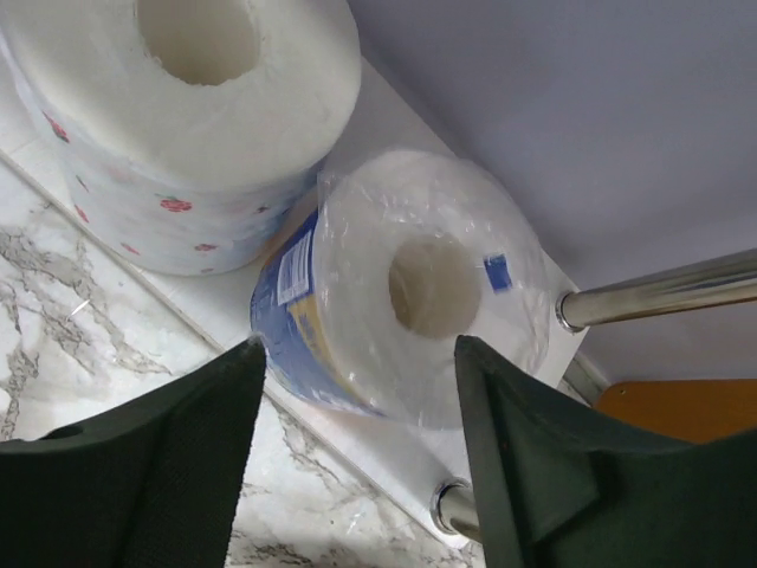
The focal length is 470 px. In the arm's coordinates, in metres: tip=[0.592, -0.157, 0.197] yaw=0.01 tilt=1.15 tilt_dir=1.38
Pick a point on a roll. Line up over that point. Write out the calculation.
Roll: at (193, 115)
Going straight down, the gripper lands at: (360, 347)
Offset right in the image ≈ -0.055 m
Offset up in the image ≈ 0.065 m
Image right, in the arm's axes = (cos(yaw), sin(yaw)) = (cos(0.01), sin(0.01)) = (1.000, 0.010)
Image up, in the arm's axes = (-sin(yaw), cos(yaw)) = (-0.010, 1.000)
Move = offset right × image right + offset up × image up = -0.055 × (1.000, 0.010) + 0.065 × (-0.010, 1.000) = (-0.056, 0.064) m
Goal = tip + move = (0.592, -0.157) + (-0.056, 0.064) = (0.536, -0.093) m
Length of the move = √((-0.056)² + 0.064²) = 0.085 m
Lined up already (within 0.02 m)? 0.085 ≥ 0.02, so no
